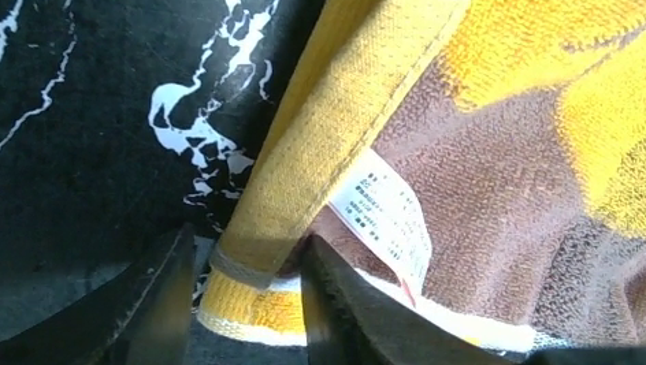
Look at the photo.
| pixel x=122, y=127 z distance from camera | 12cm. |
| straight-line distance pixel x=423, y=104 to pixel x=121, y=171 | 7cm. |
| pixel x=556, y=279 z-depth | 20cm. |
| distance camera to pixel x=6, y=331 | 14cm. |
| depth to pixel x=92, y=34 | 11cm. |
